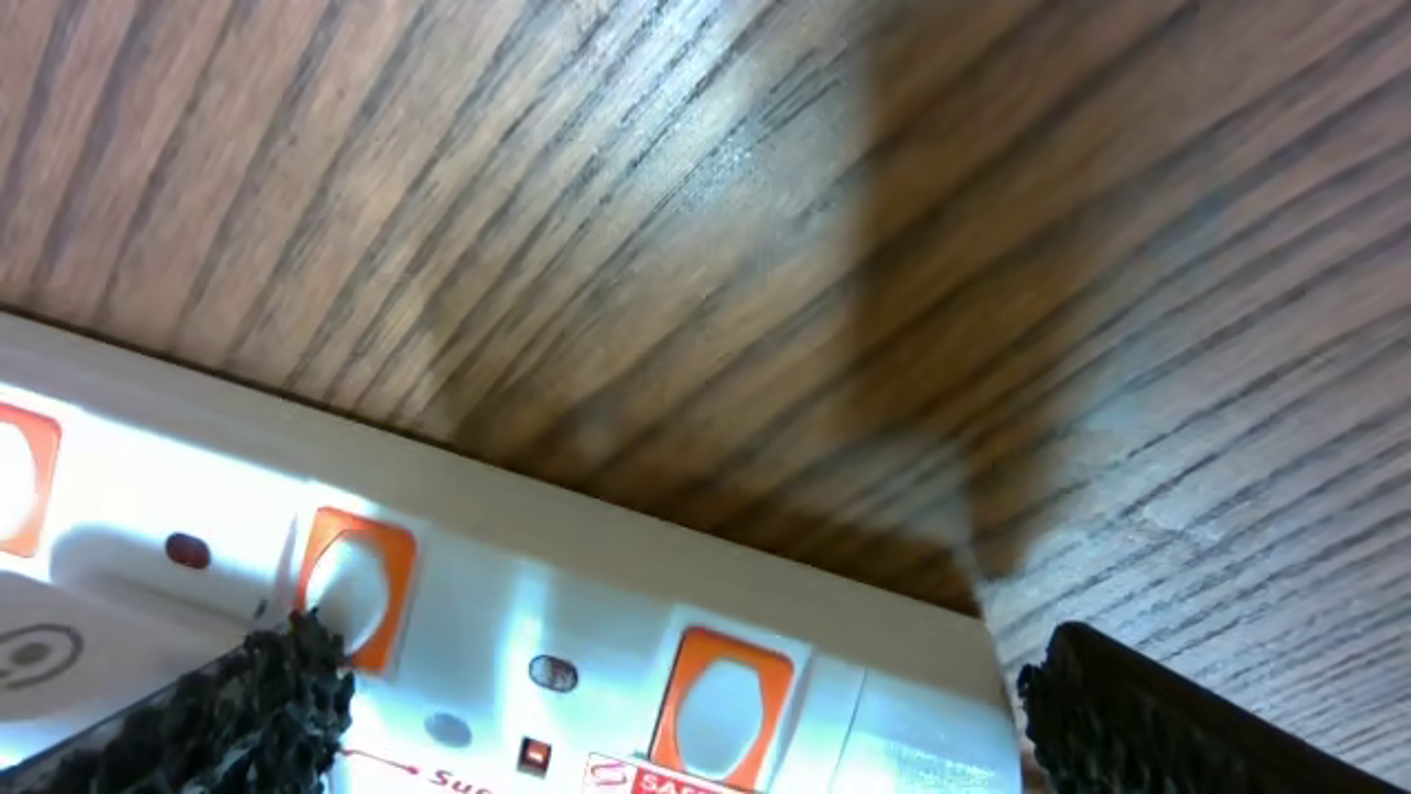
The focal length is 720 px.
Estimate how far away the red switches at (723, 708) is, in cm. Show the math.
Actual size ≈ 1.5 cm
Opposite edges: (667, 692), (777, 724)
Size in the image = √((777 - 667)² + (724 - 692)²) = 115 px
Depth = focal length · actual size / size in the image = 720 · 1.5 / 115 = 9.4 cm
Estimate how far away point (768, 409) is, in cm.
10.2
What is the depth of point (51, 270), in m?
0.113
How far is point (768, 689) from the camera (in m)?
0.096
